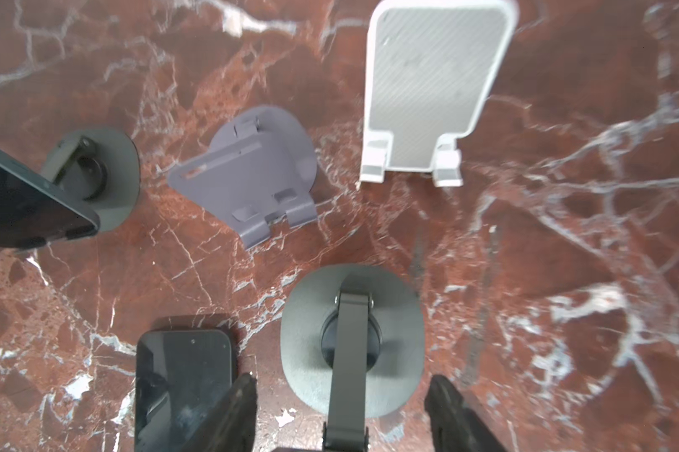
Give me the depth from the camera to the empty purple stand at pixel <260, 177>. ~158 mm.
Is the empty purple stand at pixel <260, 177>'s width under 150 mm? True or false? True.
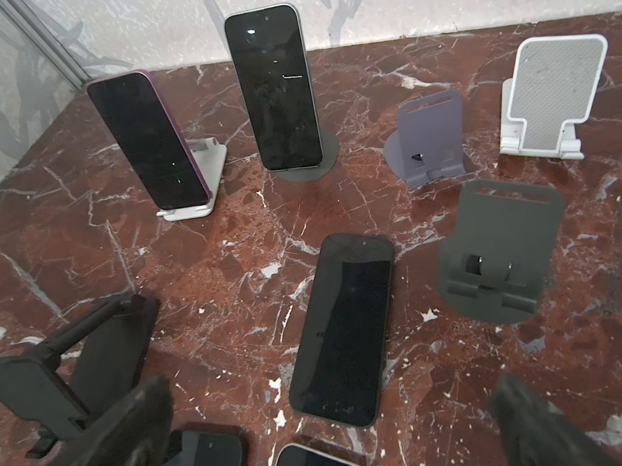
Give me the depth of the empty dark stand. ~222 mm.
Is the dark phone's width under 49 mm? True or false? False.
